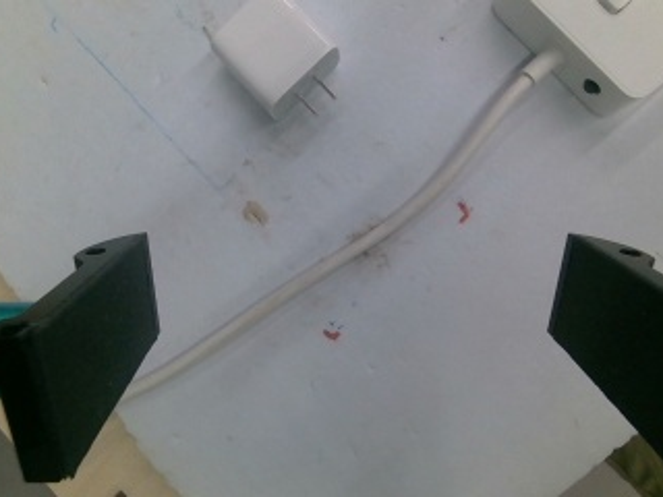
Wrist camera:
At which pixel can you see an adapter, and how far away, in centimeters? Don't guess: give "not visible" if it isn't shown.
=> (278, 54), 22.1 cm
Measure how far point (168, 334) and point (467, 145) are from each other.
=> 19.2 cm
